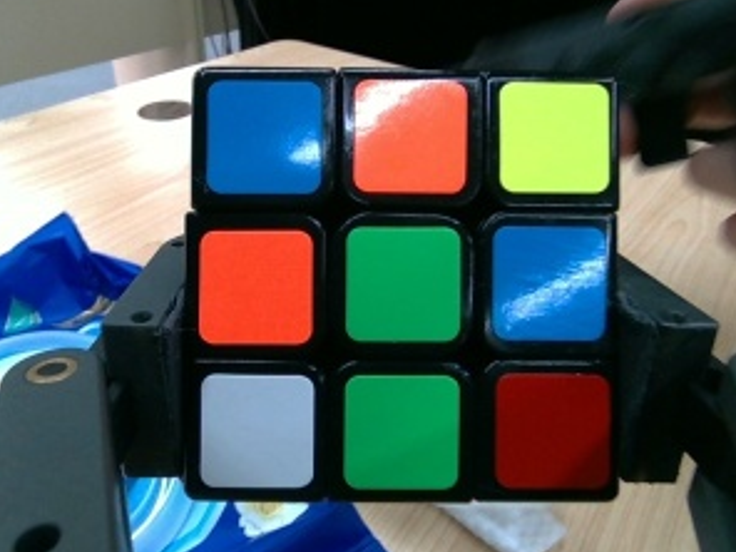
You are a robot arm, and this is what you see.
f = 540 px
**What does the colour cube measure across? Tell me briefly.**
Looks like 6.2 cm.

**How far away does the colour cube sit from the point where this was shot? Tell me briefly.**
7.7 cm or so.

